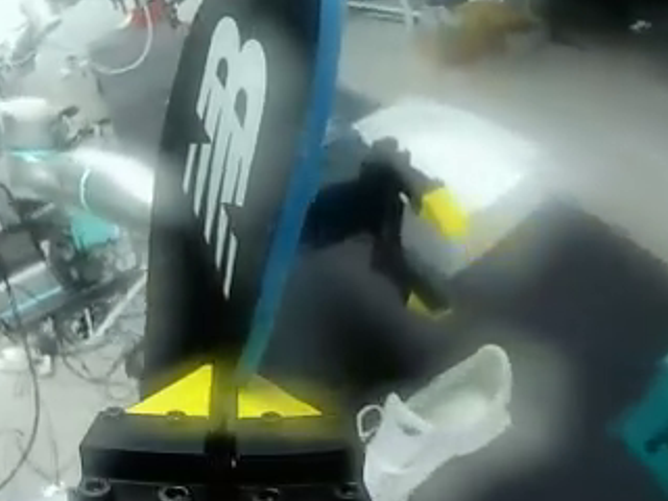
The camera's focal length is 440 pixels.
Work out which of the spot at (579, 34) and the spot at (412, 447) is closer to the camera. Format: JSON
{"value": "spot at (412, 447)"}
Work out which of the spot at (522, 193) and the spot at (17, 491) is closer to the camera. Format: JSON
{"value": "spot at (522, 193)"}
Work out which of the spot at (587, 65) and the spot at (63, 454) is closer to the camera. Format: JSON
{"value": "spot at (63, 454)"}
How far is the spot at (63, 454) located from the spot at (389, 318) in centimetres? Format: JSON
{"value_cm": 140.2}
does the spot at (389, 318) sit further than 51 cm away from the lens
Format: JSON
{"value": true}
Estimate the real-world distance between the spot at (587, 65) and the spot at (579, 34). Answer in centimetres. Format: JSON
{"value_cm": 72.6}
